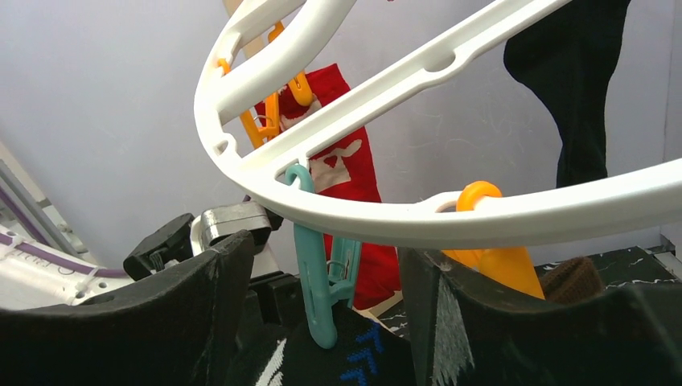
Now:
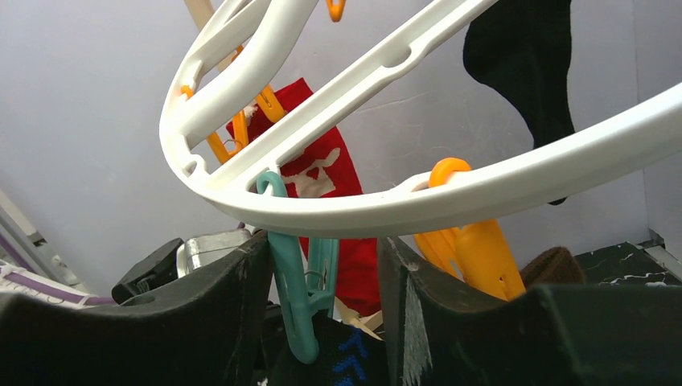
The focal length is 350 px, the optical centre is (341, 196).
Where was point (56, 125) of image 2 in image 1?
[69, 92]
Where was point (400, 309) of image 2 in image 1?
on the gripper
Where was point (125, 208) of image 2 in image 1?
[135, 180]
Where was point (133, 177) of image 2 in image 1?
[145, 149]
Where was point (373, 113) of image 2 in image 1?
hidden
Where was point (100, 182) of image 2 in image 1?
[111, 152]
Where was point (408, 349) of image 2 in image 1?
on the gripper
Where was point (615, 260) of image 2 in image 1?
[624, 264]
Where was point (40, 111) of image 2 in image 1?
[53, 76]
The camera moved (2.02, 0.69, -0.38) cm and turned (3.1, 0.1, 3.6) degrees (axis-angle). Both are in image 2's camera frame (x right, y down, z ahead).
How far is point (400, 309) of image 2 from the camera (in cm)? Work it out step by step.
In image 1: it moves with the camera, so can't triangulate
Depth by eye ≈ 8.8 cm
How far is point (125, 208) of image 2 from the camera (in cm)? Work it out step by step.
In image 1: (135, 180)
Lens distortion: small
Without the rotation = (135, 180) rotated by (-3.1, -0.1, -3.6) degrees = (134, 212)
Parallax in x = 134 - 125 = 9 px, too small to triangulate
Depth by eye ≈ 61.5 cm
